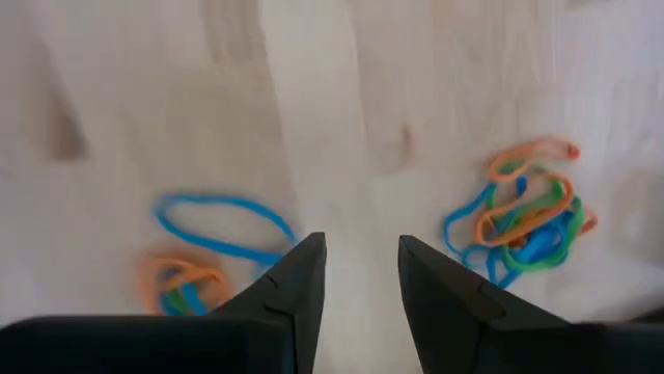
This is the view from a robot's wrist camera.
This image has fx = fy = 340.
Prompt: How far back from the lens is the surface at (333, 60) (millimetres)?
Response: about 179 millimetres

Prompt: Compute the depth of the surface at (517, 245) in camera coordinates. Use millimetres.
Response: about 244 millimetres

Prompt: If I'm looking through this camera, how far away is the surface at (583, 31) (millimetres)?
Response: about 218 millimetres

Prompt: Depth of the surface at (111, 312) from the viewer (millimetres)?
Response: about 185 millimetres

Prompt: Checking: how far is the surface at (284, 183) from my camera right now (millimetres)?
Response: about 191 millimetres

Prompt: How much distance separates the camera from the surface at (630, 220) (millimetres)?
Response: about 286 millimetres

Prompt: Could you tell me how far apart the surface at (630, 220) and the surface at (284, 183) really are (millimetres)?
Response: about 299 millimetres

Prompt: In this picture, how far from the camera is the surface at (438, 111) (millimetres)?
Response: about 205 millimetres

